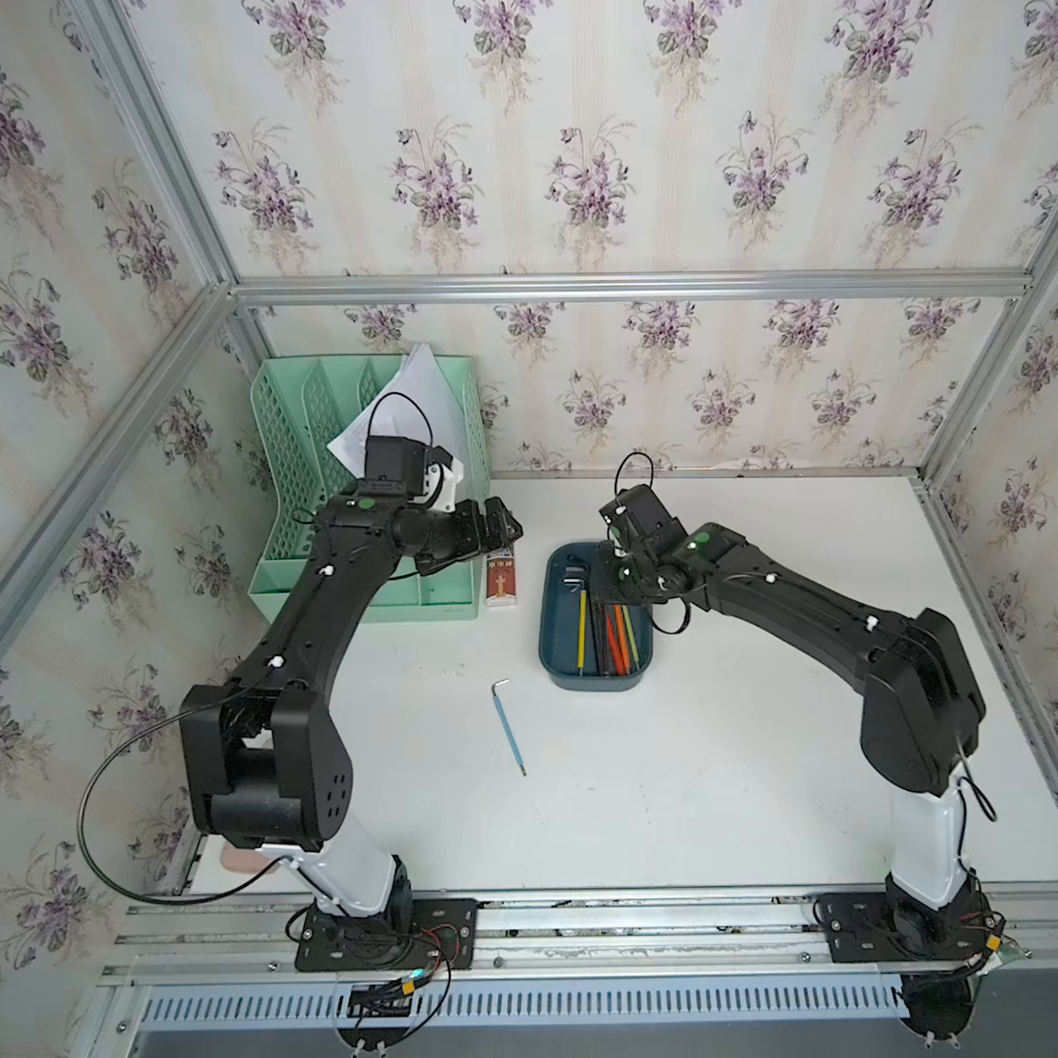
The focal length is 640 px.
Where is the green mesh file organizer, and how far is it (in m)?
(301, 403), 0.975 m
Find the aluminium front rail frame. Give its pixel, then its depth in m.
(771, 939), 0.745 m
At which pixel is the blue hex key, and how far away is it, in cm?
(502, 718), 92.4 cm
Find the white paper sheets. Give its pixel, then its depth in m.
(416, 403), 0.755 m
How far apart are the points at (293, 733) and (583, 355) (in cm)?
80.9
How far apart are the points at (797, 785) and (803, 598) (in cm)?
41.5
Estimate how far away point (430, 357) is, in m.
1.018
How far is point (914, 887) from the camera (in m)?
0.638
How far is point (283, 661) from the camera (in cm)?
47.5
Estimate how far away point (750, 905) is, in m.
0.777
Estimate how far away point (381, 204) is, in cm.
89.3
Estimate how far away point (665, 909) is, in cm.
77.0
